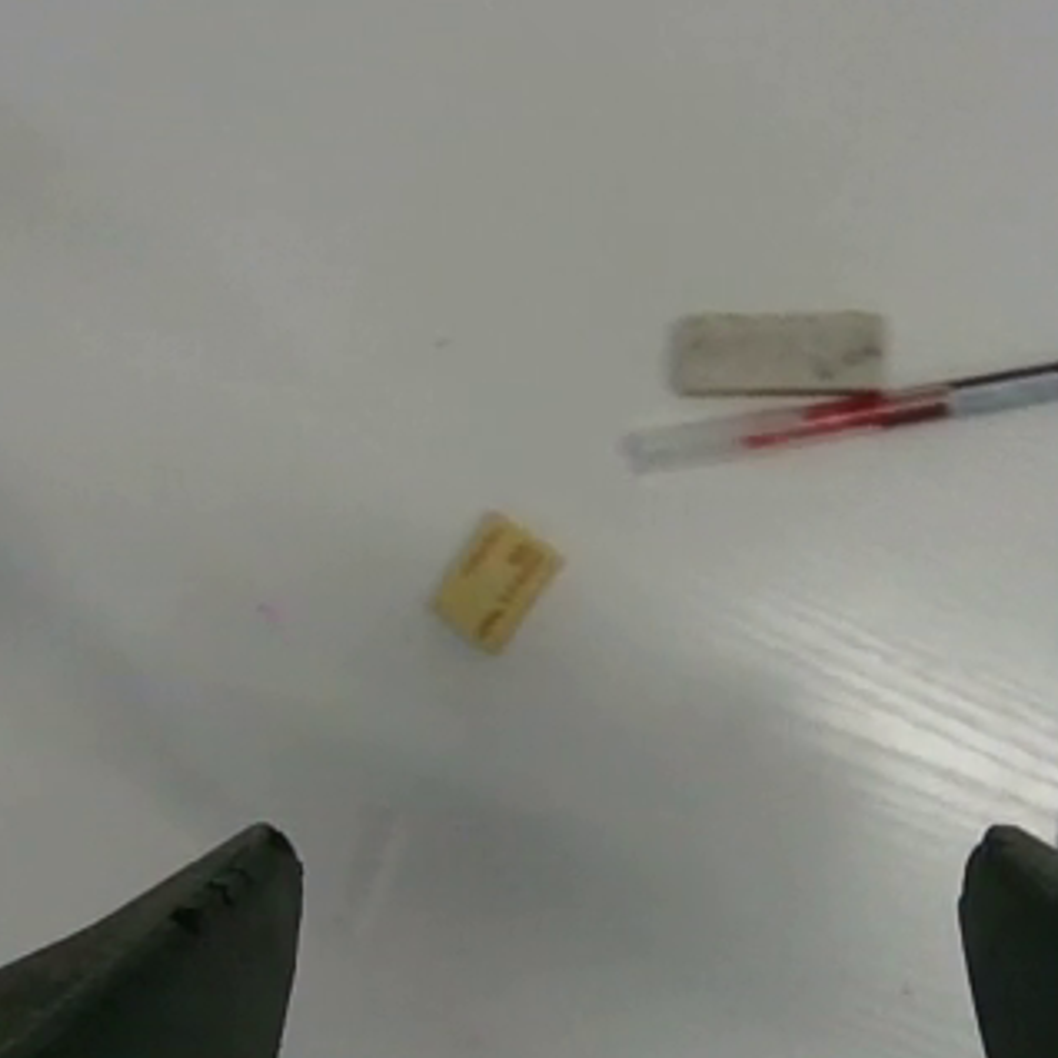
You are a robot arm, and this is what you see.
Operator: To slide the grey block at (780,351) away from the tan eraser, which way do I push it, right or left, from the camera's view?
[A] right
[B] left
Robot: A
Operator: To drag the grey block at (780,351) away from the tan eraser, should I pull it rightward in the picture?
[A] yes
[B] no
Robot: A
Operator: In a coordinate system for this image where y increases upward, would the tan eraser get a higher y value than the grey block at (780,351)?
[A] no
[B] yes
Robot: A
